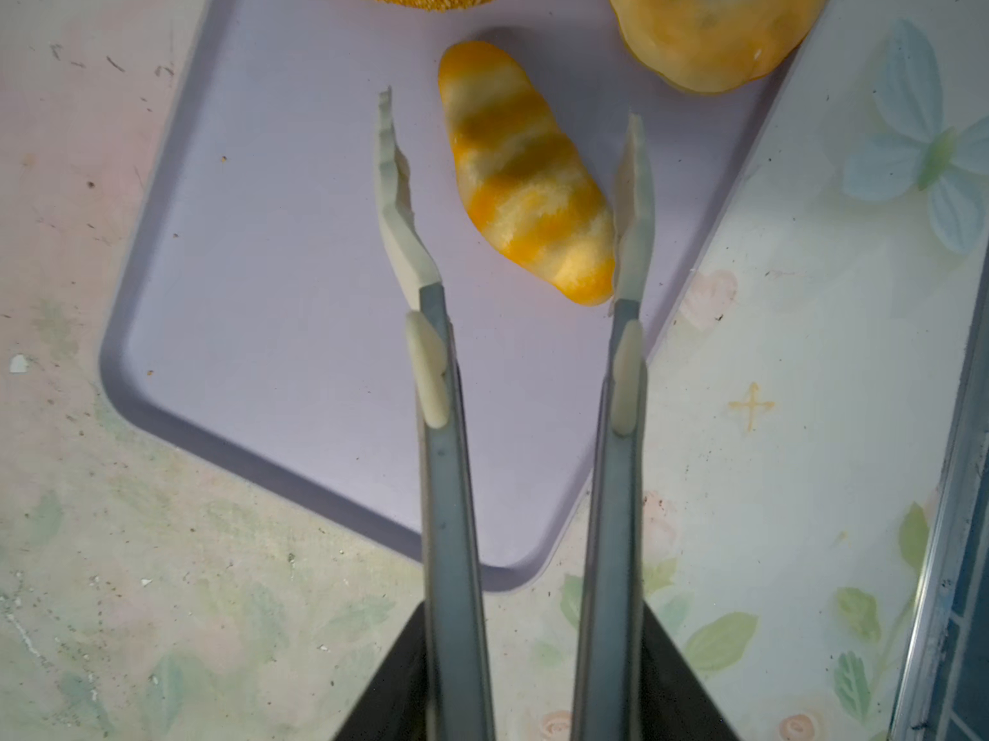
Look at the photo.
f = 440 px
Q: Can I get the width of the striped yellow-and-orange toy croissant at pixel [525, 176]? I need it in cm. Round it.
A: 6 centimeters
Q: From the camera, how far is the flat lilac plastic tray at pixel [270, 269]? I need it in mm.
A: 237 millimeters
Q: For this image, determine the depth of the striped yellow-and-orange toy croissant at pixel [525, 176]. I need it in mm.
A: 194 millimeters
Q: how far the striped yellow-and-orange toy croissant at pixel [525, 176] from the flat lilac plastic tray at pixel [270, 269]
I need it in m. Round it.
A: 0.15 meters
